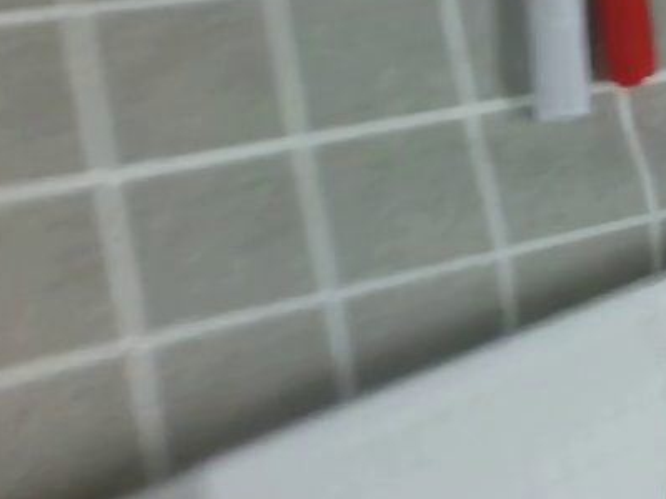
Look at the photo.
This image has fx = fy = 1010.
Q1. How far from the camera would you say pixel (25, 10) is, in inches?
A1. Approximately 9.4 inches.

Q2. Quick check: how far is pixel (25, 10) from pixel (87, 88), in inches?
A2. Approximately 0.9 inches.

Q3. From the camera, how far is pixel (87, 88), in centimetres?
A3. Approximately 24.0 centimetres.

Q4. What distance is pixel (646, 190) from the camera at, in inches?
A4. Approximately 11.0 inches.

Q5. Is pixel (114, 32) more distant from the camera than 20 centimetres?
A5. Yes.

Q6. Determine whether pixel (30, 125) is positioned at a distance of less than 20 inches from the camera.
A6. Yes.

